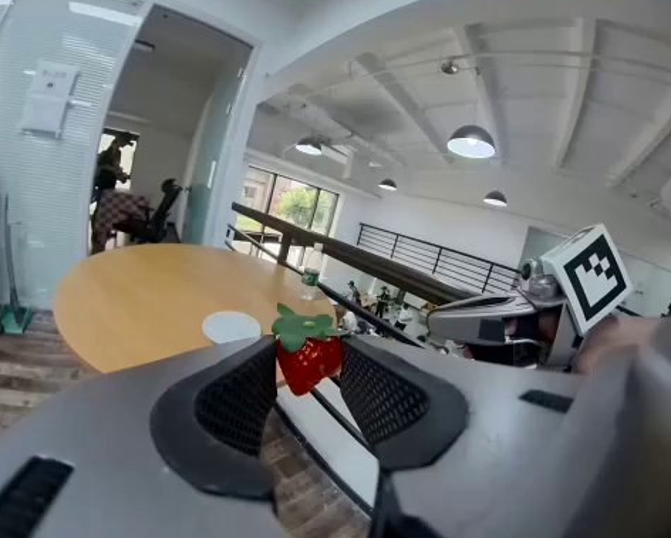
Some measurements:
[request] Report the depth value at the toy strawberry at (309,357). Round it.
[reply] I'd estimate 11 centimetres.
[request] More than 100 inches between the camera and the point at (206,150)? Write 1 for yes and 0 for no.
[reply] 0
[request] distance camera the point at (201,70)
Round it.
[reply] 235 centimetres from the camera.
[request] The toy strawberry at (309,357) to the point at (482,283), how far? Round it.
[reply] Around 635 centimetres, point to point.
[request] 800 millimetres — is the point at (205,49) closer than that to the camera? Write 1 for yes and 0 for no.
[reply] 0
